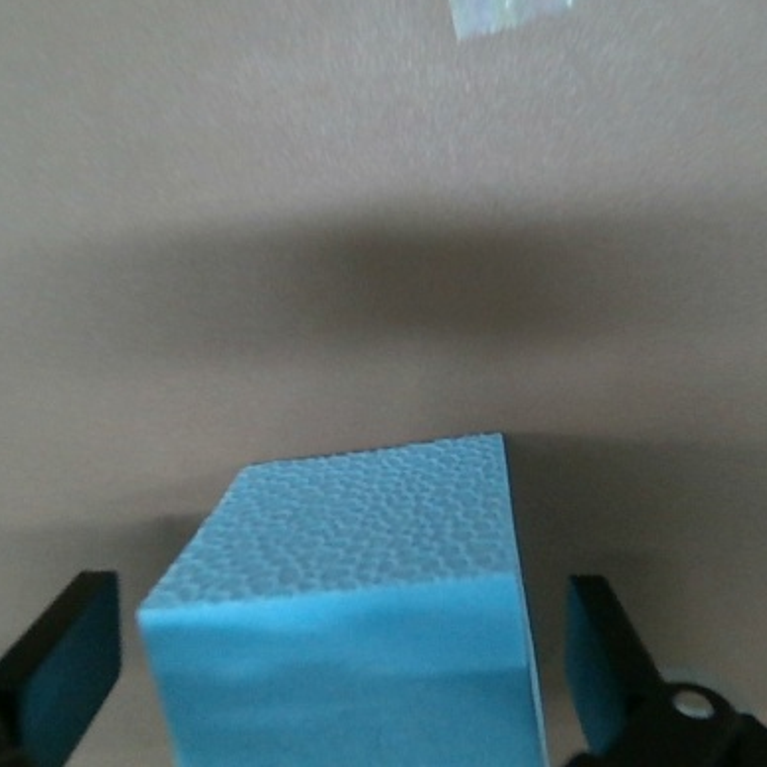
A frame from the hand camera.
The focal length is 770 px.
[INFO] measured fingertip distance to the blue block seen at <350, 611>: 5 cm
